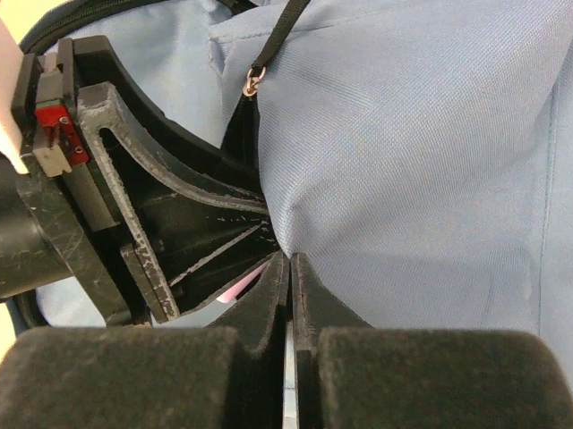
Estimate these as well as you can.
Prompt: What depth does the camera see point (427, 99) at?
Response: 6.2 inches

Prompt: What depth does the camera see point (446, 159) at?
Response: 6.6 inches

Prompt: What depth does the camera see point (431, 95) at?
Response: 6.2 inches

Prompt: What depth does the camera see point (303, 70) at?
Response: 7.2 inches

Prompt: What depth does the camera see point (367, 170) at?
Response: 6.3 inches

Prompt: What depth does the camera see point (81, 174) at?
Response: 4.9 inches

